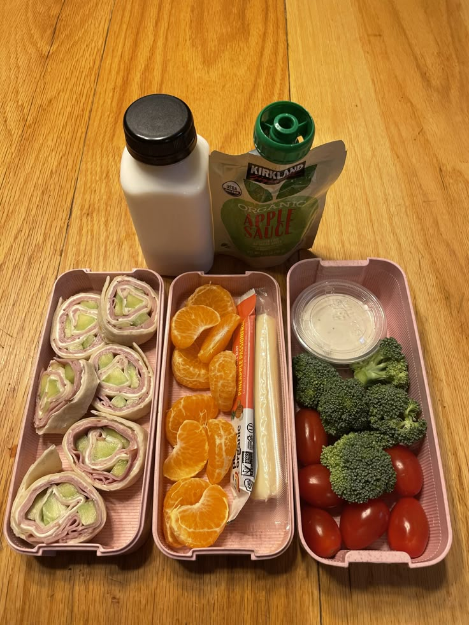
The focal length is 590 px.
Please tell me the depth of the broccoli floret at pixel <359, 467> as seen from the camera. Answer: 12.9 inches
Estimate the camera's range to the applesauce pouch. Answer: 13.8 inches
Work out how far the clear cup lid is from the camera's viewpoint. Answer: 15.5 inches
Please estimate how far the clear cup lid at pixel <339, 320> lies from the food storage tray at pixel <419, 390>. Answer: 2.7 inches
